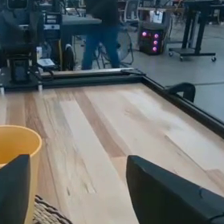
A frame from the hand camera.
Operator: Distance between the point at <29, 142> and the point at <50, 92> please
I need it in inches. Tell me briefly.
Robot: Best guess: 18.8 inches.
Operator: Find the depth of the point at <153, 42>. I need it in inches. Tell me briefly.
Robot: Looks like 222.1 inches.
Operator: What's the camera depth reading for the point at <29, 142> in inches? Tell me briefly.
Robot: Estimated at 10.2 inches.
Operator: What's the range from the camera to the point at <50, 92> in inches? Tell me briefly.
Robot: 28.3 inches.
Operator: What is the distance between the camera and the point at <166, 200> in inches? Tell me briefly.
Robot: About 3.1 inches from the camera.
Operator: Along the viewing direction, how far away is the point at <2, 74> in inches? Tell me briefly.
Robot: Depth: 29.0 inches.
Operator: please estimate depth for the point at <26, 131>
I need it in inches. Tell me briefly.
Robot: About 10.3 inches from the camera.
